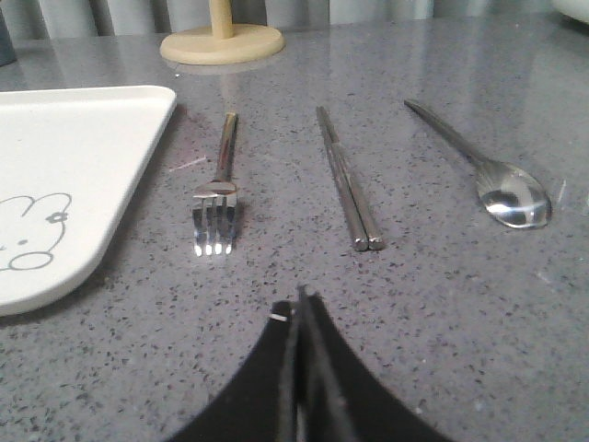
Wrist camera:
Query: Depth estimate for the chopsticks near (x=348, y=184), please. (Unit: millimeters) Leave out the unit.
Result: 269
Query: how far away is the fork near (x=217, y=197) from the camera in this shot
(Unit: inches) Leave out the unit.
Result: 9.5
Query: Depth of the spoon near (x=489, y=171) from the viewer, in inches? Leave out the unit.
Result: 10.7
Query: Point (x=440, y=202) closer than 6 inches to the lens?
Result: no
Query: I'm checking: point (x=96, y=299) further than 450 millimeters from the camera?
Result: no
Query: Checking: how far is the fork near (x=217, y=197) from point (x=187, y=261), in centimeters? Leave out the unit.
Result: 3.9
